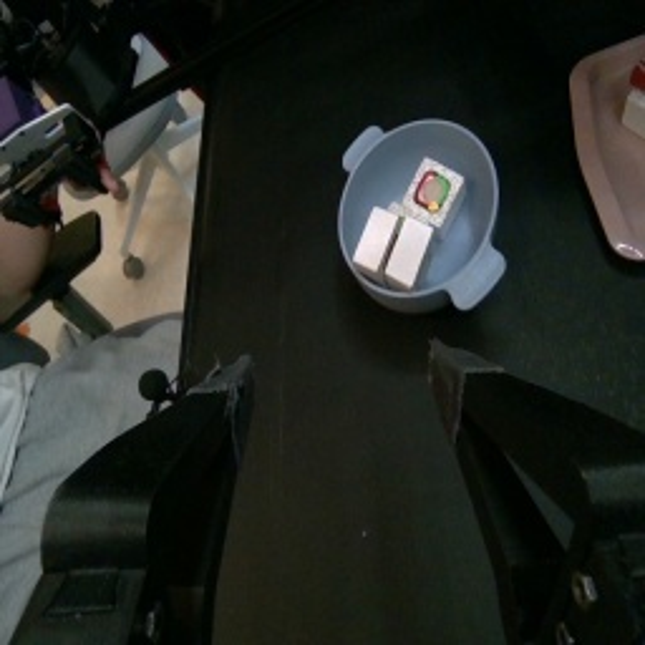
Q: How far back from the lens is the spot at [31, 449]?
[A] 541 millimetres [B] 278 millimetres
A: [A]
Q: Okay, the blue-and-white bowl at [366, 157] versus the spot at [374, 537]: which one's closer to the camera?
[A] the spot at [374, 537] [B] the blue-and-white bowl at [366, 157]
A: [A]
Q: Would you say the spot at [270, 149] is behind the spot at [618, 296], depth-wise, from the camera's view?
[A] No [B] Yes
A: [B]
Q: For this photo, is the spot at [568, 56] or the spot at [616, 369] closer to the camera?
[A] the spot at [568, 56] [B] the spot at [616, 369]
A: [B]
